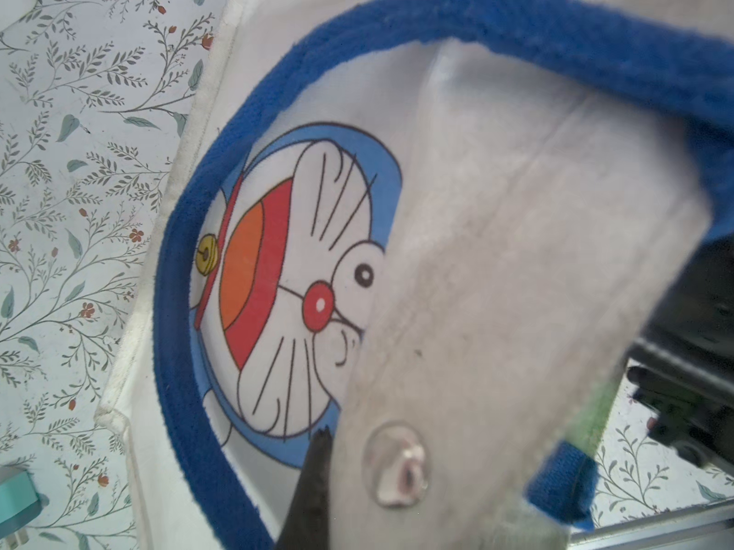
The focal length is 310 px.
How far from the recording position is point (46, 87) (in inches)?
11.52

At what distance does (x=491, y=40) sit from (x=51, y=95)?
1.456 feet

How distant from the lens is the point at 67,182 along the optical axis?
0.294 m

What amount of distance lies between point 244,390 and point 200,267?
0.214 feet

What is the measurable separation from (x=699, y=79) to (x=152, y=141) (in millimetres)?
378

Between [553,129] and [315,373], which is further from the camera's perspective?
[315,373]

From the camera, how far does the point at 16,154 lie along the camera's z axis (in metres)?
0.292

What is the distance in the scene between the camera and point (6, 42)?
11.46 inches

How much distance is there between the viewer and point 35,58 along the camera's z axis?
29.2cm

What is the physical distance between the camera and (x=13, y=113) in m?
0.292

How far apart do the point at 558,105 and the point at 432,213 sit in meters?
0.030

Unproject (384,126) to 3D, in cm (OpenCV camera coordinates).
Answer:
(0.5, -4.4, 9.8)

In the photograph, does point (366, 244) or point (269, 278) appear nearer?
point (366, 244)

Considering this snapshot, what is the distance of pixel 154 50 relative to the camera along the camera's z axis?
295mm

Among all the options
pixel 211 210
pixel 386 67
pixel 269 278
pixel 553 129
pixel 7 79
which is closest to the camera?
pixel 553 129

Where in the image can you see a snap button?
(397, 464)

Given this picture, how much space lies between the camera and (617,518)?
1.022ft

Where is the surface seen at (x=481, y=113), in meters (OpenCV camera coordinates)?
(0.025, -0.034, 0.071)
